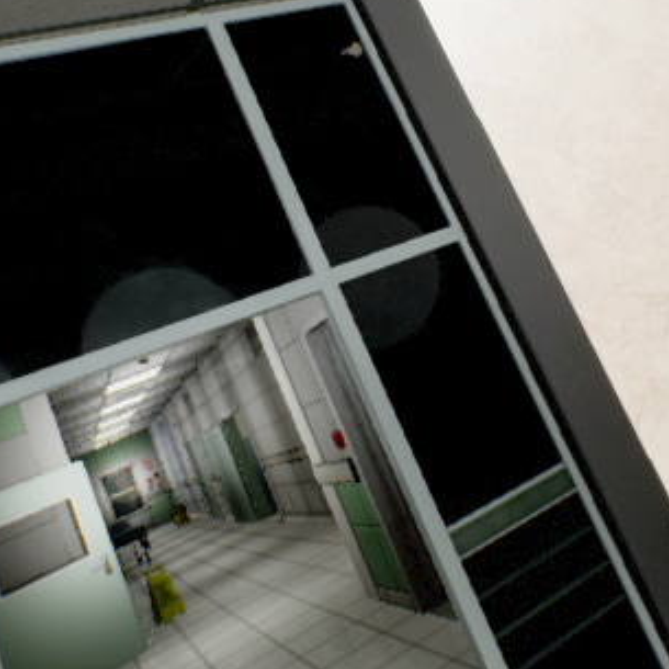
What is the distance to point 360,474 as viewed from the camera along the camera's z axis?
5.19 meters

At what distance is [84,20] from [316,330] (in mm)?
3018

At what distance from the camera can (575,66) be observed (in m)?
3.47

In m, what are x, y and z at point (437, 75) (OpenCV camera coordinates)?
(0.47, -1.20, 3.13)

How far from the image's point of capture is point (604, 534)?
2.95 meters

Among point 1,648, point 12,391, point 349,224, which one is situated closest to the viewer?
point 12,391

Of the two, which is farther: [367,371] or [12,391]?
[367,371]

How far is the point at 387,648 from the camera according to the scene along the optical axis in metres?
4.74

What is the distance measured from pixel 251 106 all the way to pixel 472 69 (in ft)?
3.68

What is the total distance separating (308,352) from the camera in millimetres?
5271

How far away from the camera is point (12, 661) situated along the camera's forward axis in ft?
21.8

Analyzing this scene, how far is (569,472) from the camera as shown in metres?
2.98

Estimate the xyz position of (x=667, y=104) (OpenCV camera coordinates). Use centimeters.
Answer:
(176, -123, 363)

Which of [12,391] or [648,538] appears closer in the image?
[12,391]

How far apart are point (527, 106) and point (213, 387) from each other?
11.4 meters

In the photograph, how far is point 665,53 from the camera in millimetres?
3717

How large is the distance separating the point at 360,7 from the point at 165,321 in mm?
1728

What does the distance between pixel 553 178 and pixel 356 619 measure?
150 inches

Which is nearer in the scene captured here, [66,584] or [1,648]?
[1,648]

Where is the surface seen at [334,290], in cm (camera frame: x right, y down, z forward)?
(0, -19, 280)

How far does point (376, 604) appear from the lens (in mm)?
5736

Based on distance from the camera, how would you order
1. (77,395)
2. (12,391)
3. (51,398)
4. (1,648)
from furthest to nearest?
(77,395) → (51,398) → (1,648) → (12,391)

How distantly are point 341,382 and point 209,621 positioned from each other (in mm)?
3807
